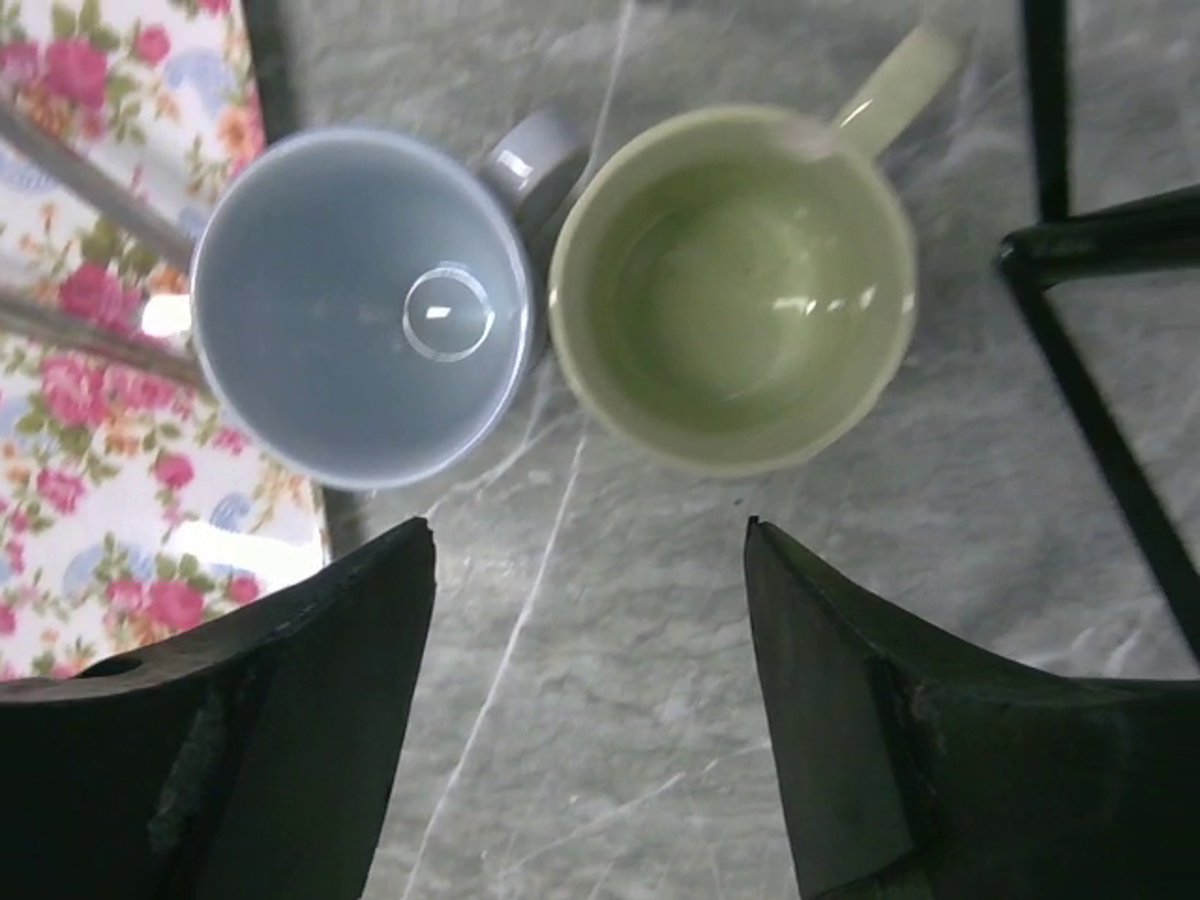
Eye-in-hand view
Question: Looking at the picture, what's the actual width of the light blue mug located at (368, 323)?
Answer: About 86 mm

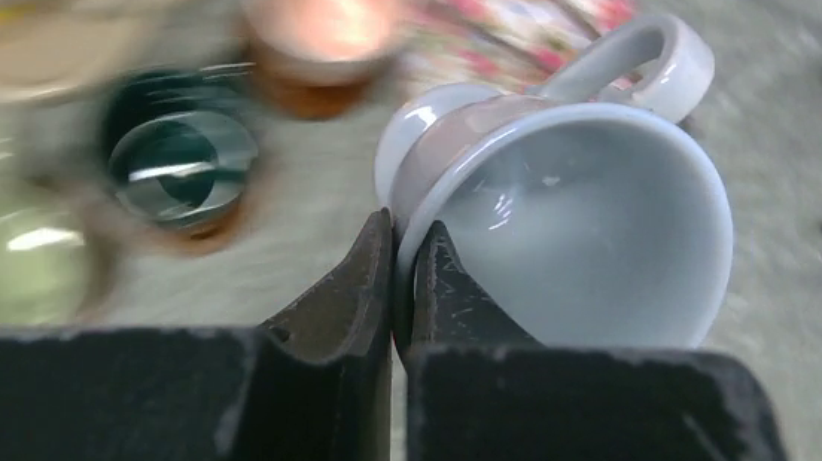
Question: Looking at the picture, what's the actual width of the mug located at (177, 147)?
Answer: About 82 mm

